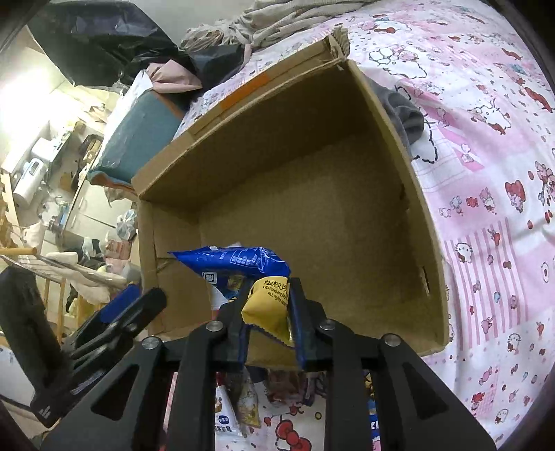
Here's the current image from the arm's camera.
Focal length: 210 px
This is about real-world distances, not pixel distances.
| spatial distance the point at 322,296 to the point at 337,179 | 117mm |
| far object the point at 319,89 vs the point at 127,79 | the point at 127,79 |
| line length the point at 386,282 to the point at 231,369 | 157mm |
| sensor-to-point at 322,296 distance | 200mm |
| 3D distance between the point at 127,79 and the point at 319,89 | 1122mm |
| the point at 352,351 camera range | 61mm |
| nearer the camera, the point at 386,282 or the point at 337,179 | the point at 386,282 |
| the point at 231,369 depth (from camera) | 64mm |
